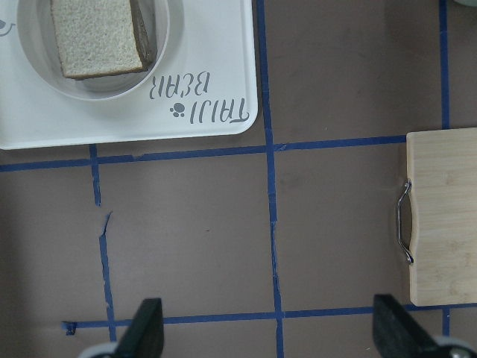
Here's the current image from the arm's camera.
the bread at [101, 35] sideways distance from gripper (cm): left by 18
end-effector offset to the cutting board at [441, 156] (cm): right by 25, then up by 5, then forward by 30
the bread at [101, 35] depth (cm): 43
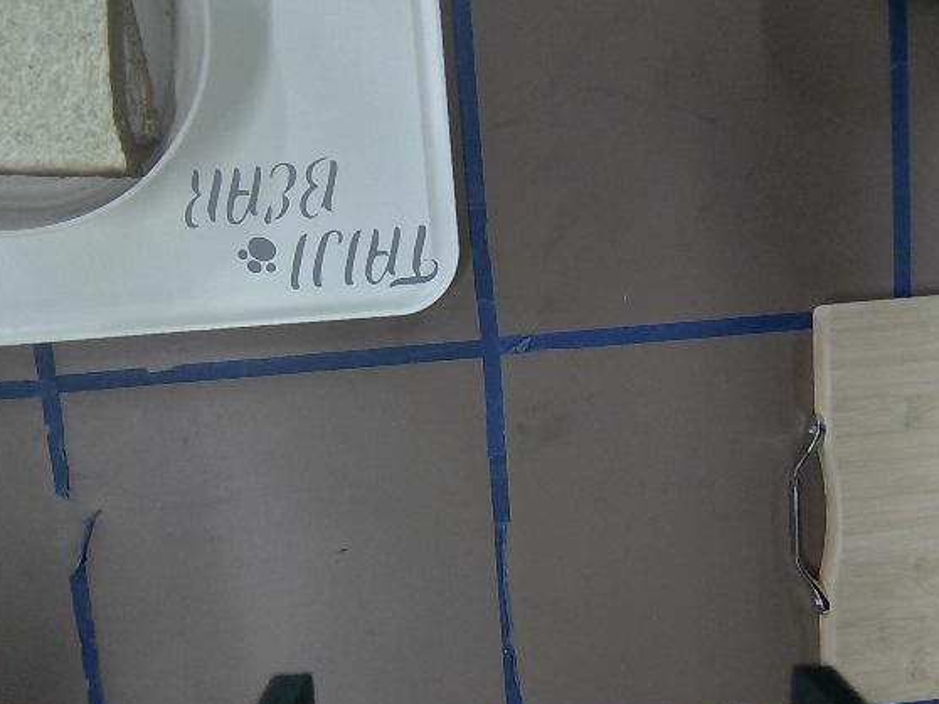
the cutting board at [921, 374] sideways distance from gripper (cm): right by 23
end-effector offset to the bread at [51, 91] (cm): left by 22, then up by 18, then forward by 23
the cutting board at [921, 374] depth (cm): 44
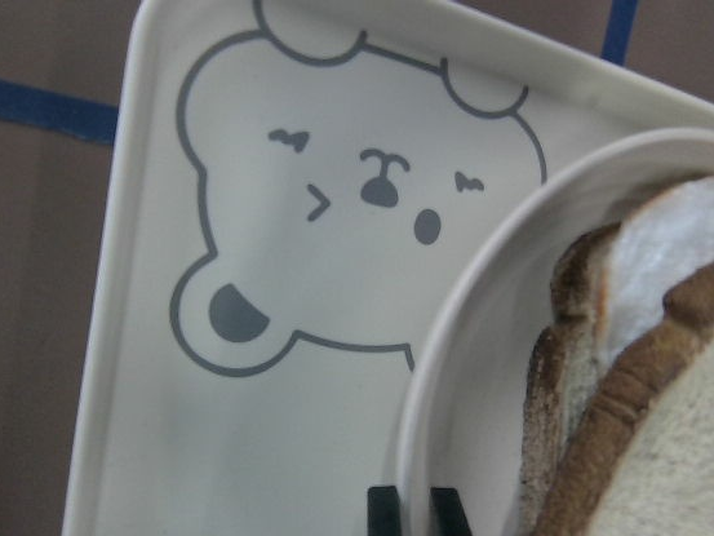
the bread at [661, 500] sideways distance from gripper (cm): right by 7
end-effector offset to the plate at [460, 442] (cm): right by 2, then up by 1, then forward by 3
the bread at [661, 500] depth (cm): 18
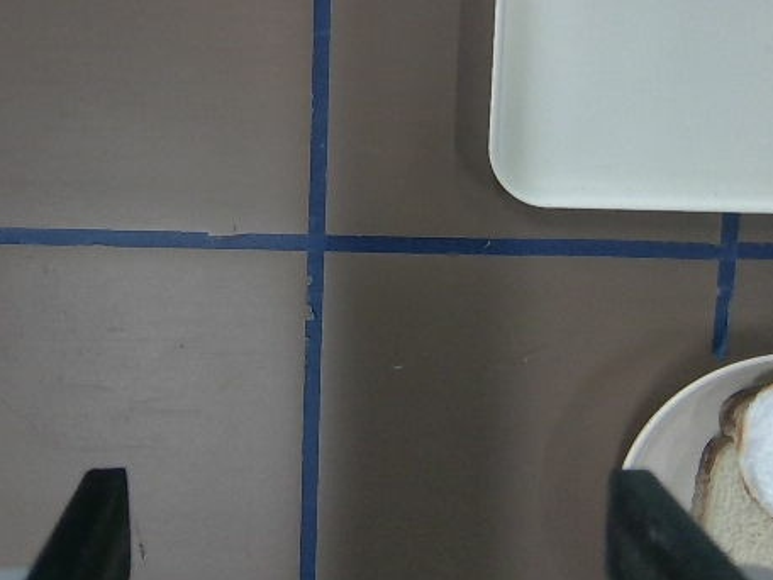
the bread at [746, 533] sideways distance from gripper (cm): right by 25
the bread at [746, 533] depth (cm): 46
